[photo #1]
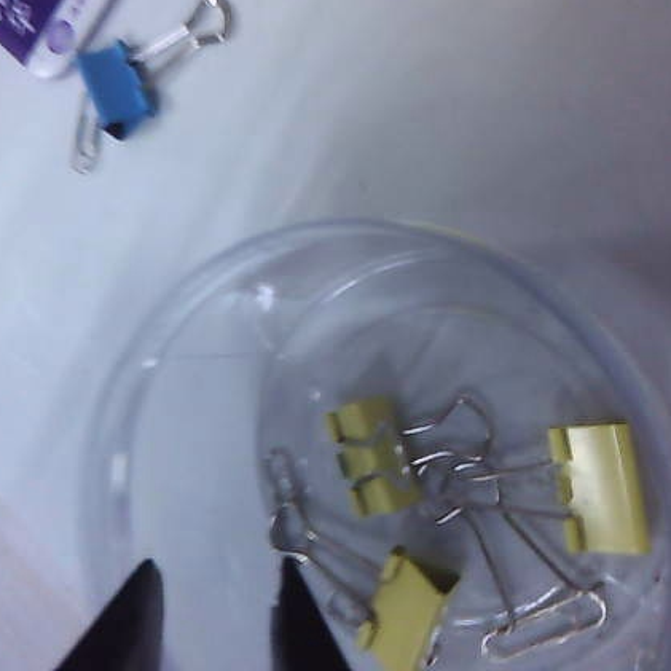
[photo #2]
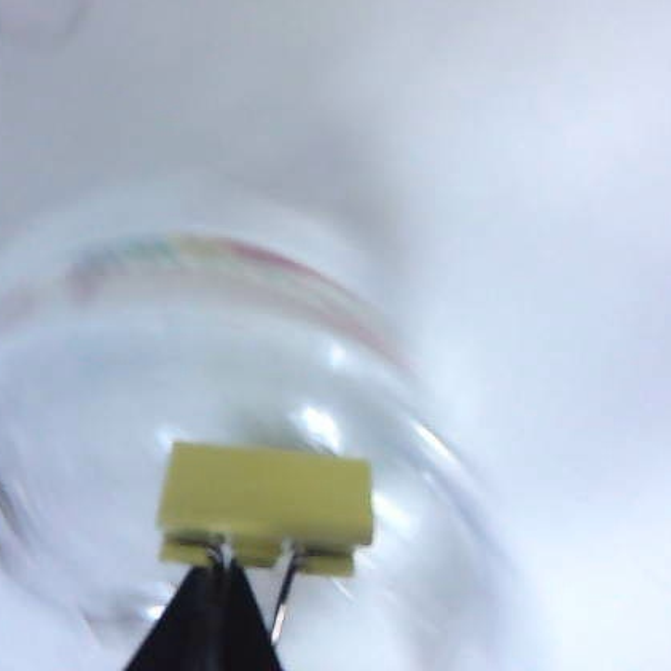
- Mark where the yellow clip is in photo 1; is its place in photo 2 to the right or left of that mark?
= left
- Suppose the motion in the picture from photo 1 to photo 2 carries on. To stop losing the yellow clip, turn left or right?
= left
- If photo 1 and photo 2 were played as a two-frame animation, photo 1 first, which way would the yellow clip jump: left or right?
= left
